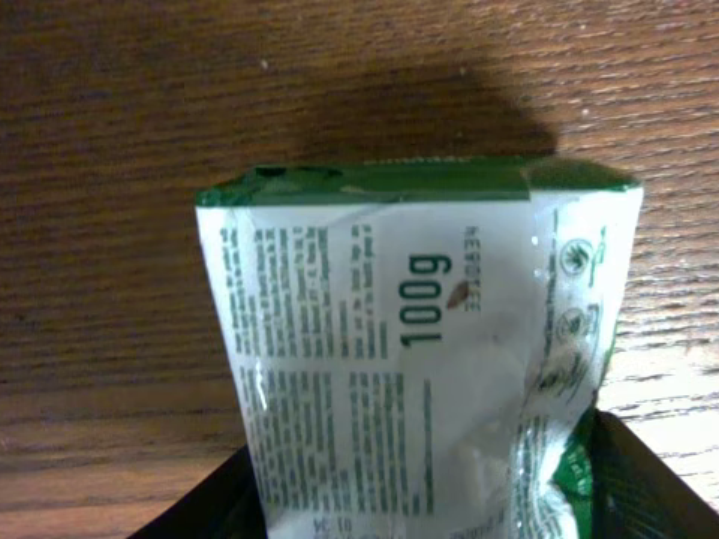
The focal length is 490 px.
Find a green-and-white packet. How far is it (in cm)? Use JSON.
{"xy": [418, 277], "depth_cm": 5.7}
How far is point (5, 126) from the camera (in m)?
0.08
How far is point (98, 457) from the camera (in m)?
0.10
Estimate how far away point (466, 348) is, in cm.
6.0
